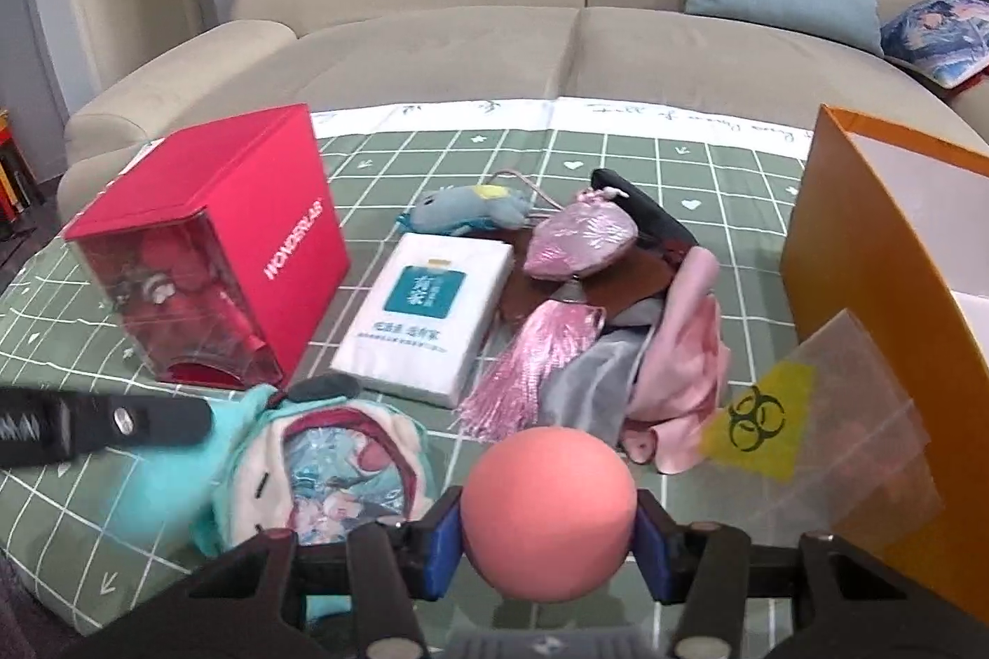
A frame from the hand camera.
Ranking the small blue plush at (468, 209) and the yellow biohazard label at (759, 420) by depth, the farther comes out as the small blue plush.
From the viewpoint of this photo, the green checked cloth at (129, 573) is 18.8 cm away.
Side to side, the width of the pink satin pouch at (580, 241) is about 6.2 cm.
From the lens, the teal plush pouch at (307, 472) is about 18.8 cm away.
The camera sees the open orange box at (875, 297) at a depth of 18.7 cm.
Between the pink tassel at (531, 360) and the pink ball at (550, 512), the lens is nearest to the pink ball.
